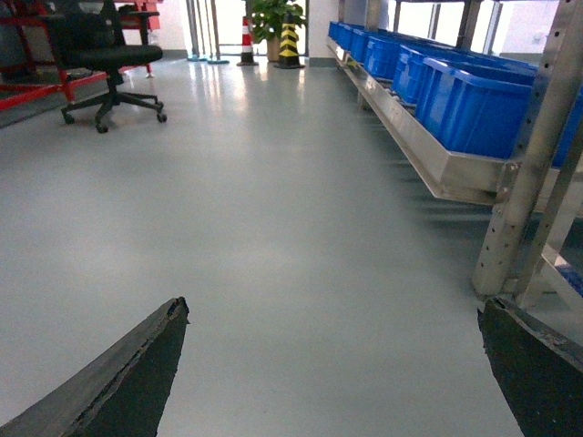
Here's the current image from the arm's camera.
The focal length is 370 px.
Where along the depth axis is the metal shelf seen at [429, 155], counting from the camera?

Depth: 34.8 in.

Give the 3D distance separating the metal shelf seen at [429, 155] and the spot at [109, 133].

Around 75.9 in, point to point.

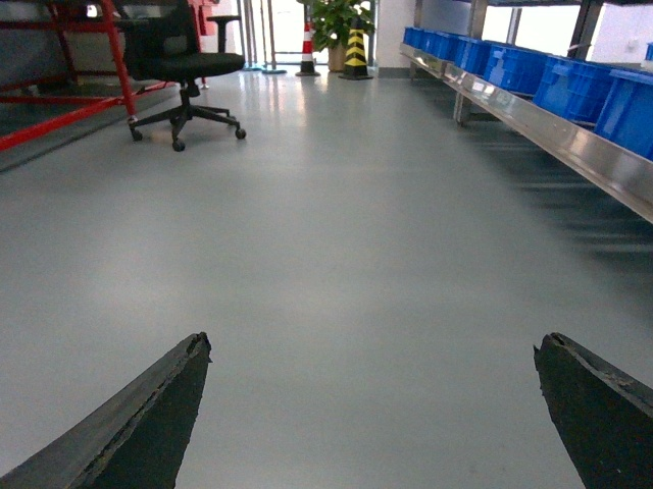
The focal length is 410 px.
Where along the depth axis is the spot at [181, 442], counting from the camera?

Depth: 3.5 in.

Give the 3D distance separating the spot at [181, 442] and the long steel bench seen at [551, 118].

Around 55.5 in, point to point.

